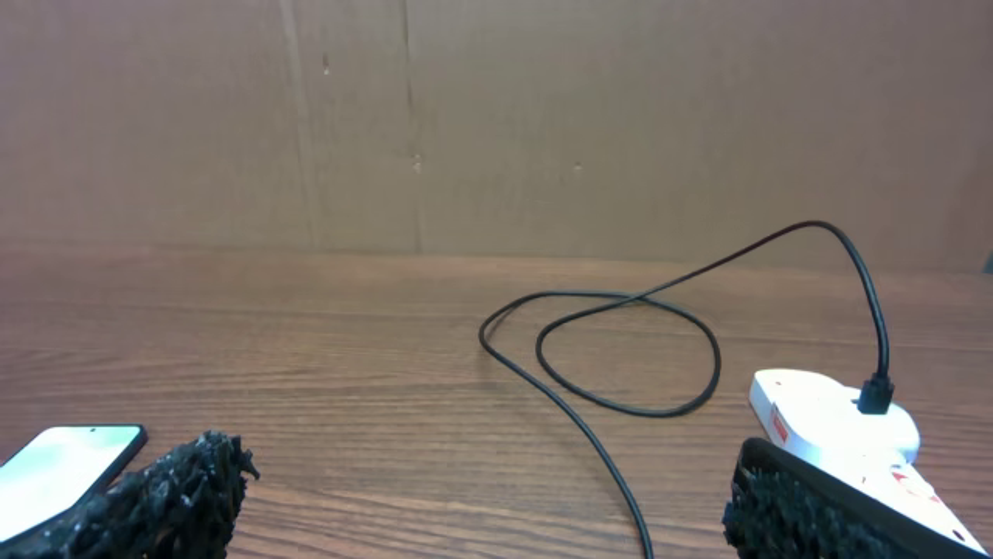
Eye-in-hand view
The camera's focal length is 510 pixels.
(1) How much does the wrist need to advance for the fingertips to be even with the phone?
A: 33 centimetres
B: 18 centimetres
Solution: B
(2) Tell me the sideways distance I'd have to cover to line up with the phone.
A: right by 28 centimetres
B: left by 28 centimetres
Solution: B
